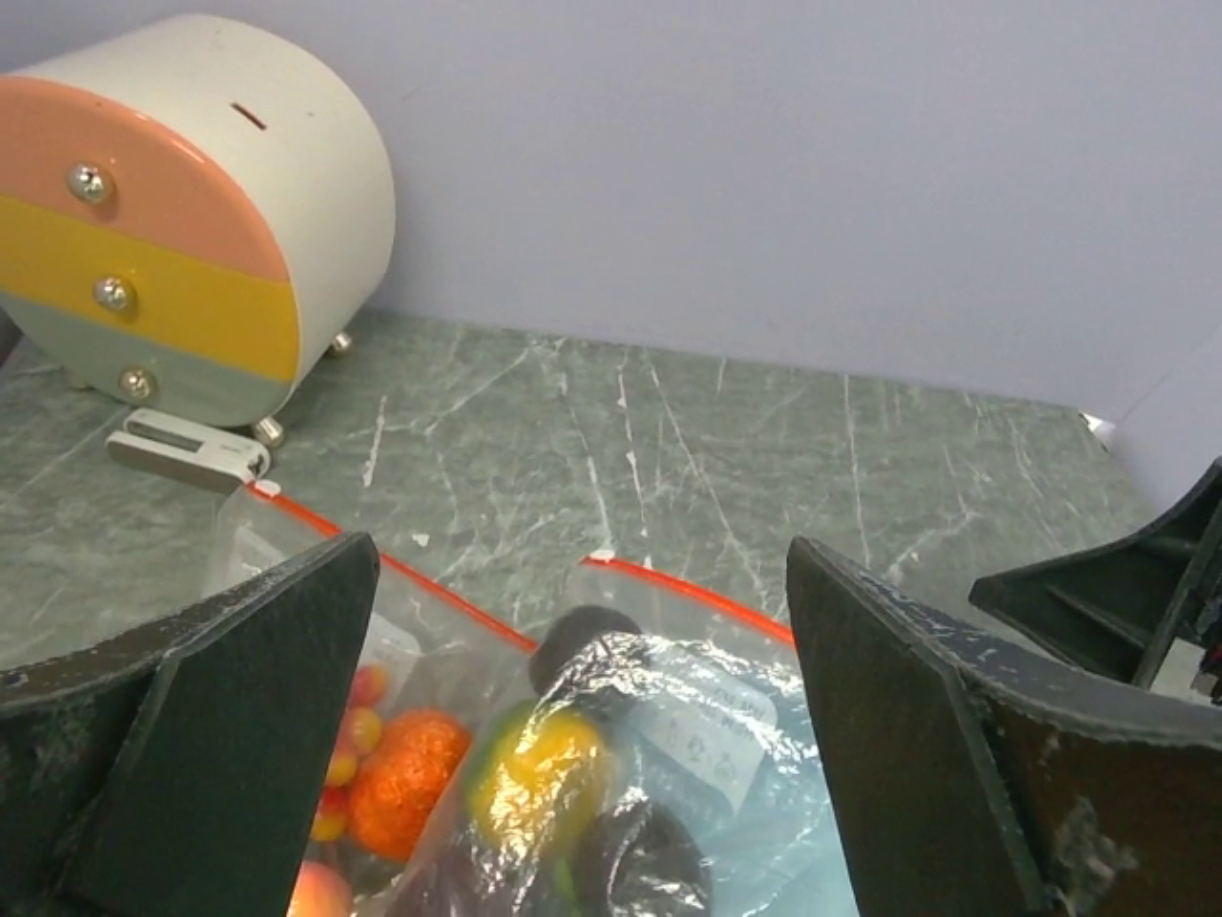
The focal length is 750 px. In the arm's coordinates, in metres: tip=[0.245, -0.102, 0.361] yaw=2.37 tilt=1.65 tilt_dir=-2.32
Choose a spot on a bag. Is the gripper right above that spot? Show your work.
Bag: at (575, 768)
Where the gripper would land: (464, 895)
Error right in the picture ≈ 0.042 m
Error up in the picture ≈ 0.052 m
Picture right, in the arm's axes = (cos(yaw), sin(yaw)) = (cos(2.37), sin(2.37)) = (-0.717, 0.697)
Picture up, in the arm's axes = (-sin(yaw), cos(yaw)) = (-0.697, -0.717)
Move = error right · picture right + error up · picture up = 0.042 · (-0.717, 0.697) + 0.052 · (-0.697, -0.717) = (-0.066, -0.008) m
Goal = tip + move = (0.245, -0.102) + (-0.066, -0.008) = (0.179, -0.110) m
Distance to move = √((-0.066)² + (-0.008)²) = 0.066 m
Lined up (within 0.02 m)? 0.066 ≥ 0.02, so no
